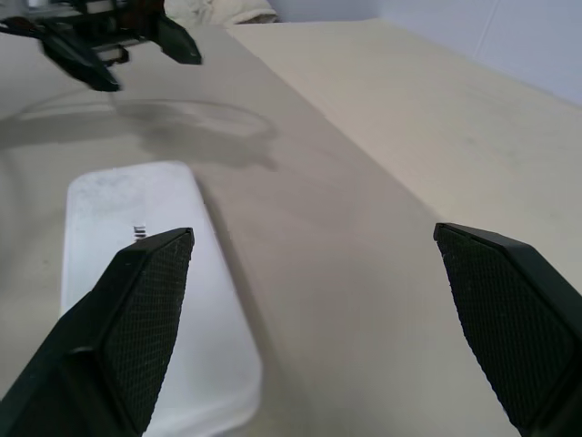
Which of the two, the spot at (29, 23) or the spot at (516, 419), is further from the camera?
Answer:
the spot at (29, 23)
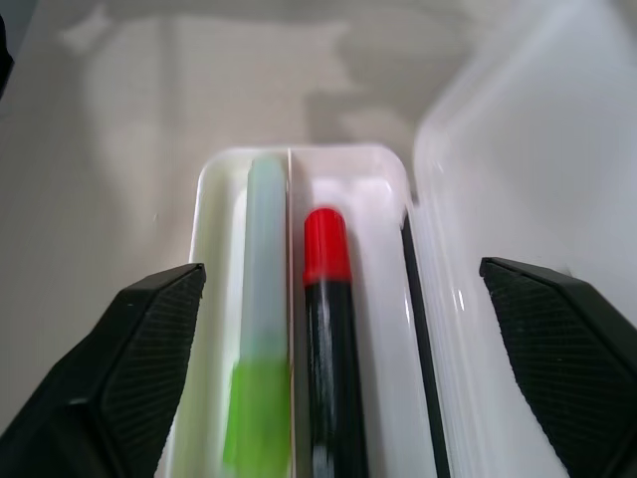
Which of the two, the spot at (355, 212) or the red marker seen at (326, 329), is further from the camera?
Answer:
the spot at (355, 212)
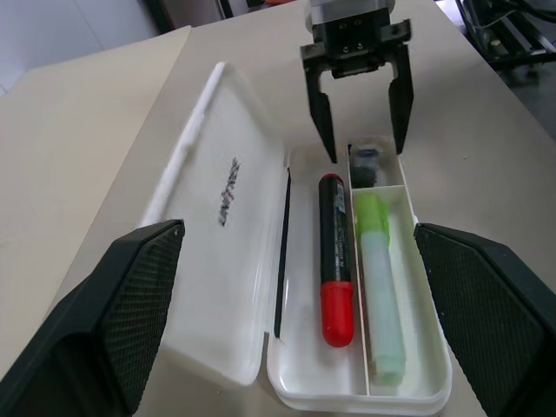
Which of the two, the red marker seen at (334, 260) or the spot at (76, 264), is further from the camera?
Answer:
the spot at (76, 264)
